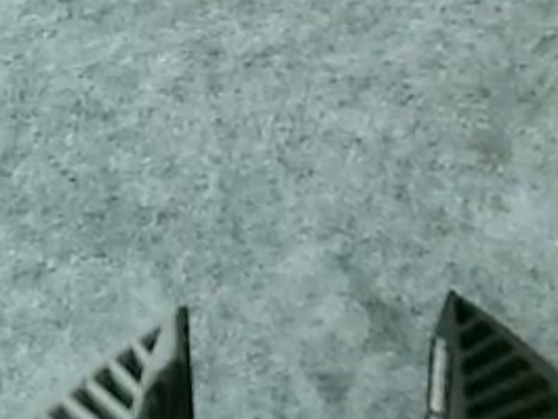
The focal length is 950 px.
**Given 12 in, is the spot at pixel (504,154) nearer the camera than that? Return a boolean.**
true

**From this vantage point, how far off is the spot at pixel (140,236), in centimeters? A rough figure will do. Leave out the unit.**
20

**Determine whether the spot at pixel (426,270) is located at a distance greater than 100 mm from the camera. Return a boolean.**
true

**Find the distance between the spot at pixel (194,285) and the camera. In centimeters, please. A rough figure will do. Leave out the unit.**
19

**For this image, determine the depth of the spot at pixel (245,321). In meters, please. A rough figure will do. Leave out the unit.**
0.19

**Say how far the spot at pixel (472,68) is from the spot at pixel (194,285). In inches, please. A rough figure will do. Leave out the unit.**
3

